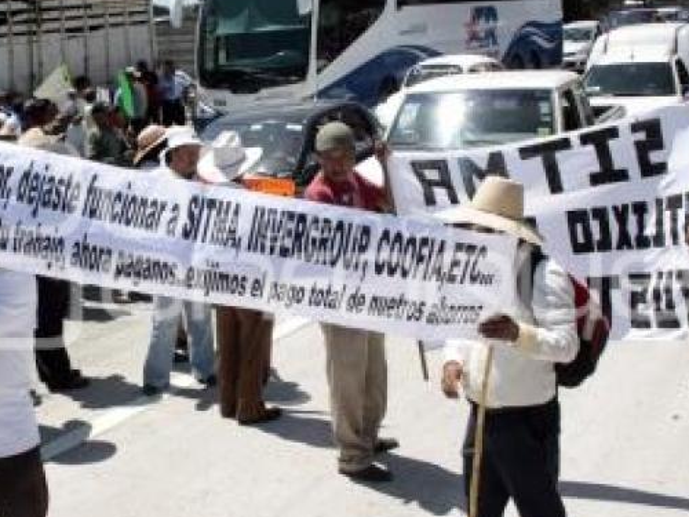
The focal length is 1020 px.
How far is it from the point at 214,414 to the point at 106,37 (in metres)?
26.9

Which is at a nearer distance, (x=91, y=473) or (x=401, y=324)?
(x=401, y=324)

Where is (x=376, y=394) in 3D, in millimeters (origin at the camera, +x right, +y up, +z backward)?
(178, -765, -5762)

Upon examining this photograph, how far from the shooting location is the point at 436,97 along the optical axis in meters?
10.7

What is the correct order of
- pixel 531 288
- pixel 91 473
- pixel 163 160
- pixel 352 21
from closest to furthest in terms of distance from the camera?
pixel 531 288 < pixel 91 473 < pixel 163 160 < pixel 352 21

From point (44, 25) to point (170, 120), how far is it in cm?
992

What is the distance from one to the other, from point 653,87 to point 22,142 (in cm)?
1118

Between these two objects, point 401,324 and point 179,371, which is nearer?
point 401,324

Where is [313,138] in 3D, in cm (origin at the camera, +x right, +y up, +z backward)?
(-31, 119, -1009)

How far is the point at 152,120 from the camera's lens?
67.7 feet

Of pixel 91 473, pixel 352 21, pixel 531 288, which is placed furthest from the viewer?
pixel 352 21

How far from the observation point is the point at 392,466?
584 centimetres

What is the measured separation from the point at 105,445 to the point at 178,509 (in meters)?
1.09

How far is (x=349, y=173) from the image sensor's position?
5.73 meters

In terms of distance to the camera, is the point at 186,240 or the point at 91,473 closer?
the point at 186,240

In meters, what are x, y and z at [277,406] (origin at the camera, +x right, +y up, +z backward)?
(-0.45, -1.00, -6.91)

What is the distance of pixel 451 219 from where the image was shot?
435 cm

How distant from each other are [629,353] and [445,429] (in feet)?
6.65

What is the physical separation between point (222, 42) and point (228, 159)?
12836 mm

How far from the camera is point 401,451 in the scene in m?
6.06

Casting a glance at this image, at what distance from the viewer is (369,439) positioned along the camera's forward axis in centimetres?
576

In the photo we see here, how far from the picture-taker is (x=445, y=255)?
4460 millimetres

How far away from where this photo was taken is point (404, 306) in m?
4.61
